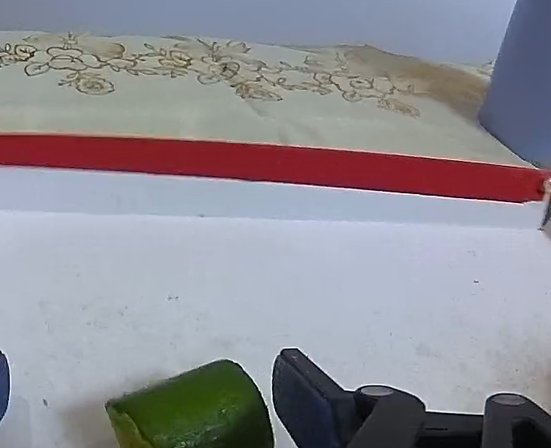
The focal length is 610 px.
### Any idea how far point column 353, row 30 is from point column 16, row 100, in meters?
approximately 0.818m

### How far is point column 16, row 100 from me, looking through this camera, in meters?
approximately 0.339m

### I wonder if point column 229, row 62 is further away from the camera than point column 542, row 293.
yes

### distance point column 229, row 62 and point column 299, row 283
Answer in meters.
approximately 0.275m

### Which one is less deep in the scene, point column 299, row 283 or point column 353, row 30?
point column 299, row 283

